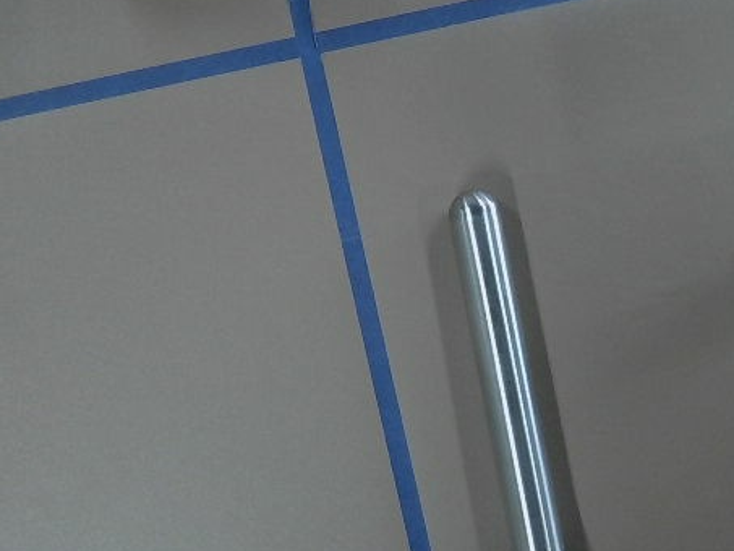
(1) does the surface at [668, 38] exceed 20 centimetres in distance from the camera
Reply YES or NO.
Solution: YES
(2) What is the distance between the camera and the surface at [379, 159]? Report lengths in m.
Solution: About 0.358 metres from the camera.
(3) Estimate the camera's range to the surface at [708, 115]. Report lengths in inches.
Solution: Somewhere near 14.1 inches.
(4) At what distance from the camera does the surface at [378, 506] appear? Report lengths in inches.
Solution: Estimated at 14.4 inches.
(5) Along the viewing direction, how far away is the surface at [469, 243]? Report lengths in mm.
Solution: Roughly 346 millimetres from the viewpoint.
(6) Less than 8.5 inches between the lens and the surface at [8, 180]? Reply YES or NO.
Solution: NO
